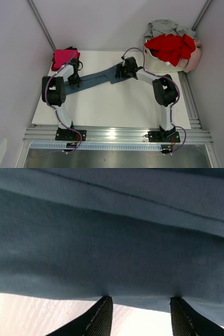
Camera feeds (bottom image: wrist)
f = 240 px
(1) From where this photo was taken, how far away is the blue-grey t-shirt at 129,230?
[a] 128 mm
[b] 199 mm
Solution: a
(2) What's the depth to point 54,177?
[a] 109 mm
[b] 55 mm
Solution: a
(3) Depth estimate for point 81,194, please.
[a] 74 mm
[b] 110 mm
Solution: b
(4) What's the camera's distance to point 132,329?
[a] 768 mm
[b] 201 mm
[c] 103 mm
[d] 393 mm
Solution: b
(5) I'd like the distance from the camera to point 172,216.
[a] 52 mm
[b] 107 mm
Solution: b
